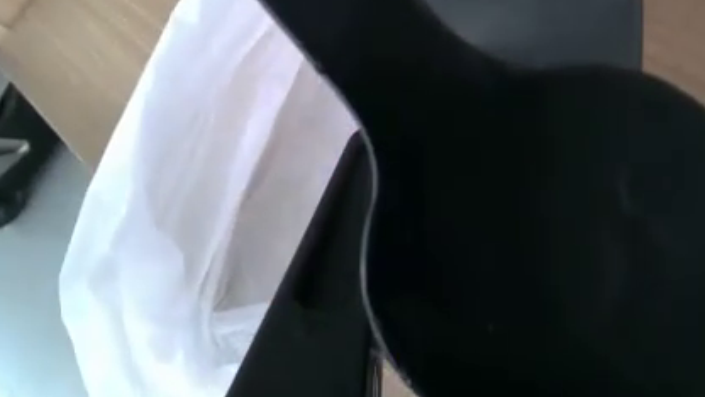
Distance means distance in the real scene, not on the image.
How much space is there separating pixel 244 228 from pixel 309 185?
5.2cm

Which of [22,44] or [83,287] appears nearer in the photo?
[83,287]

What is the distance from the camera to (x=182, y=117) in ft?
1.095

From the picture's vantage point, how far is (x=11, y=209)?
157.8 centimetres

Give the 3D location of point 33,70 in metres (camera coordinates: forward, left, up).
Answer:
(0.542, 0.290, 0.119)

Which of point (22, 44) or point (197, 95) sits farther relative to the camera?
point (22, 44)

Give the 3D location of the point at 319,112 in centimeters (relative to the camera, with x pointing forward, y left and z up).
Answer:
(37.0, 2.1, 5.7)

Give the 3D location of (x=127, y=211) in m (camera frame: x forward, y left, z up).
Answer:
(0.331, 0.124, -0.006)

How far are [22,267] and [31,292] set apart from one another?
0.085 metres

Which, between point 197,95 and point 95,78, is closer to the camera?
point 197,95

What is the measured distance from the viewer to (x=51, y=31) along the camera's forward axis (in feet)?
1.801

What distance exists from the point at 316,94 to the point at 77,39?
27.7 cm

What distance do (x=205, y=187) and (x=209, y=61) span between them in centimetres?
8.2

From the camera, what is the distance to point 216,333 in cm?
35.1

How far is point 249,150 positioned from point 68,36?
268mm

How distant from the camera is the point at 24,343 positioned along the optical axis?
4.763 feet

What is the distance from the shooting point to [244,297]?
35.8 centimetres

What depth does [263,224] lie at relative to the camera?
36.7 cm

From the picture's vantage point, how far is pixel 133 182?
1.073ft

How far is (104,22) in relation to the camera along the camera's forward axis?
51.3 cm

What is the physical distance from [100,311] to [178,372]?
0.054 meters
